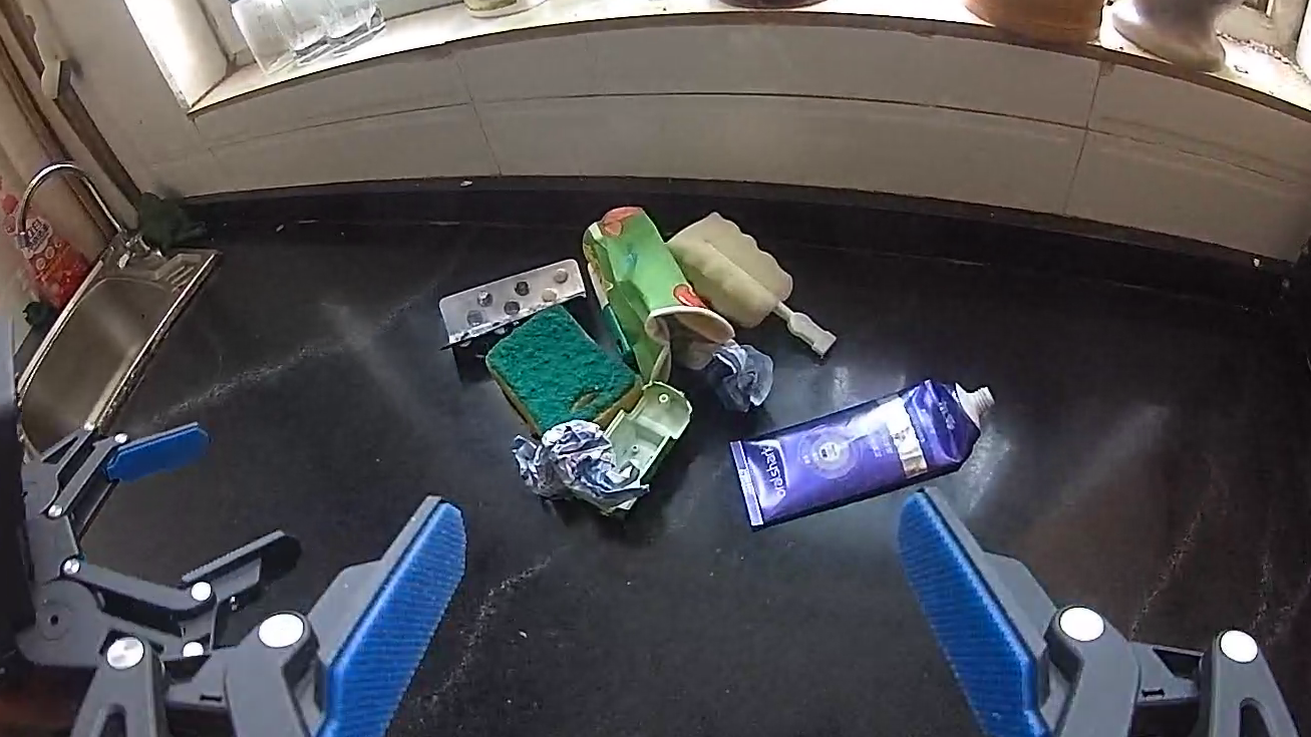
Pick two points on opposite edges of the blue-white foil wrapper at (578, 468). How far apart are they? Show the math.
Actual span ≈ 4.5 cm
Edge pixels: (564, 422), (591, 505)
Apparent span = sqrt((591 - 564)^2 + (505 - 422)^2) = 87 px
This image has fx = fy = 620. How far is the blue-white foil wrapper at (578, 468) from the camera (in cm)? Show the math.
Depth = focal length * actual span / apparent span = 620 * 4.5 / 87 = 32.1 cm
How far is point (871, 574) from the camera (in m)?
0.291
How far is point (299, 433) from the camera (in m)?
0.407
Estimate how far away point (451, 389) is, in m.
0.411
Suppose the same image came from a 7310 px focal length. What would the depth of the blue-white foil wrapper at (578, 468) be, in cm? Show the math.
Depth = focal length * actual span / apparent span = 7310 * 4.5 / 87 = 378.1 cm
